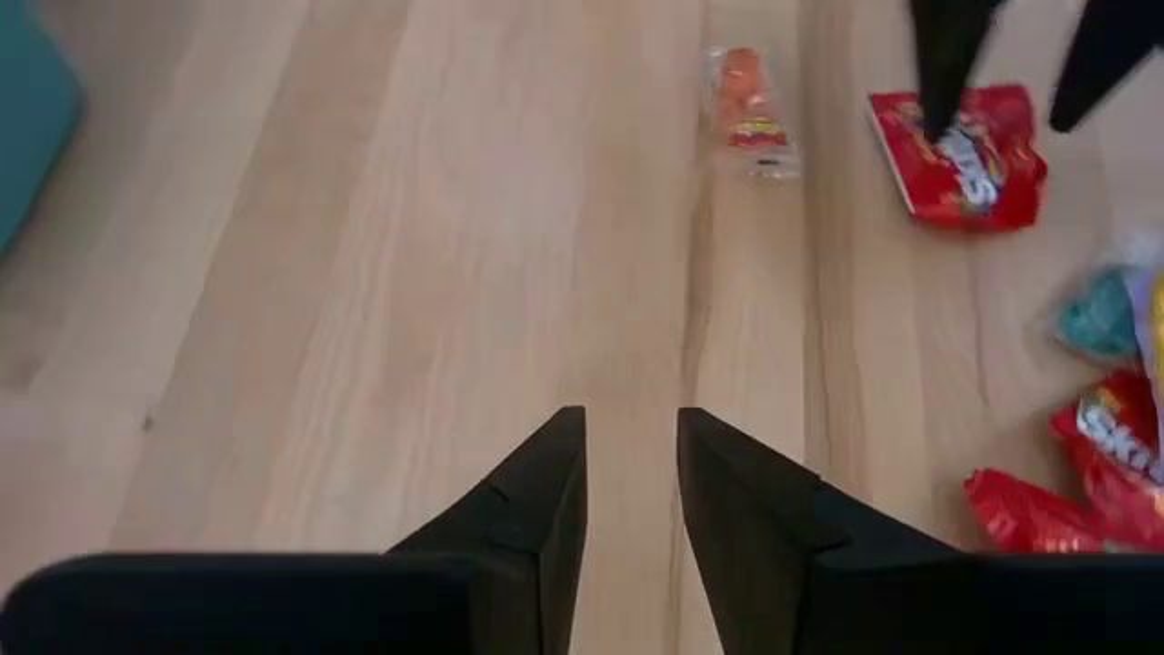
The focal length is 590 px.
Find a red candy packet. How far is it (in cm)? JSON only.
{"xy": [972, 179], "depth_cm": 24.3}
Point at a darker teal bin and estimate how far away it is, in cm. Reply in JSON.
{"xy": [39, 82], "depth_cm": 22.2}
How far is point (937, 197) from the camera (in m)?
0.24
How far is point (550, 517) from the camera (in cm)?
6.5
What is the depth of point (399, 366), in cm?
22.0
